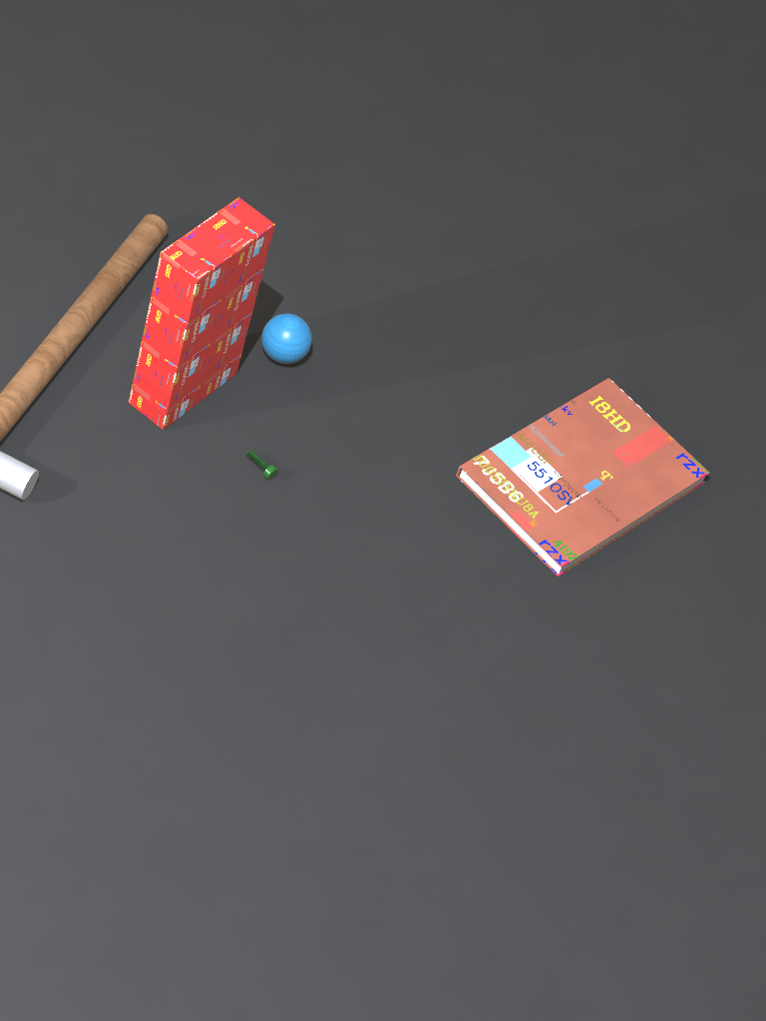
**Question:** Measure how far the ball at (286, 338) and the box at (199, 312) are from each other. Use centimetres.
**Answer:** About 15 centimetres, straight-line.

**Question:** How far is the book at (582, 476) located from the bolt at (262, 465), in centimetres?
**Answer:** About 28 centimetres apart.

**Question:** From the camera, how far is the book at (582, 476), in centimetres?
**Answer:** About 228 centimetres from the camera.

